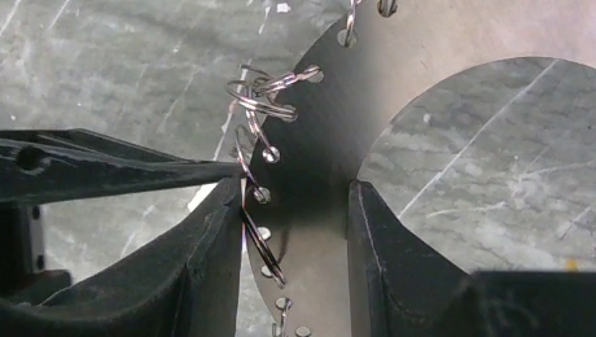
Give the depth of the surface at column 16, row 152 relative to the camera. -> 17.4 cm
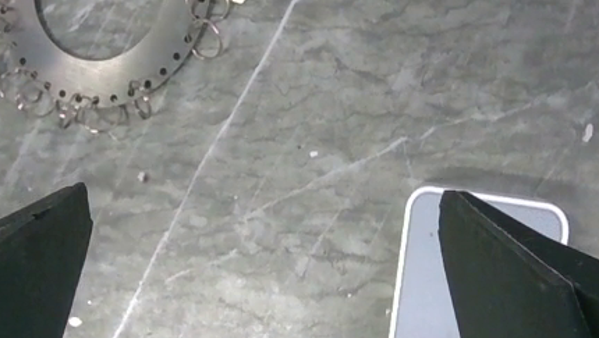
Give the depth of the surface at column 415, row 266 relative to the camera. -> 28.0 cm
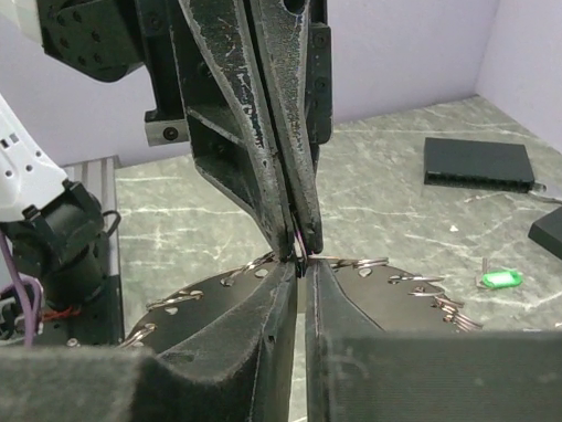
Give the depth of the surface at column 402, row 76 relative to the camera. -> 88.7 cm
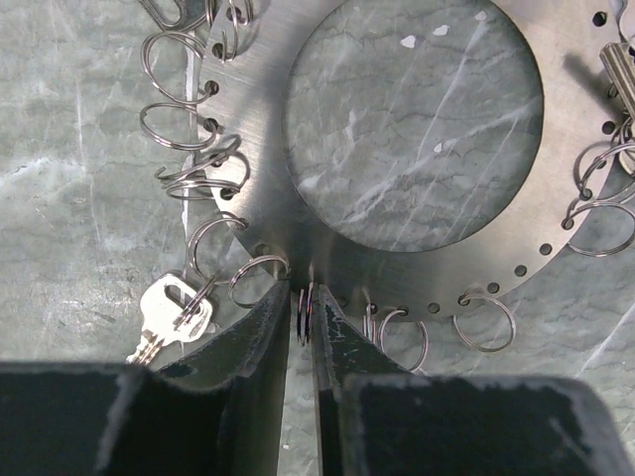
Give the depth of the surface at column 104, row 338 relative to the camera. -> 15.9 cm
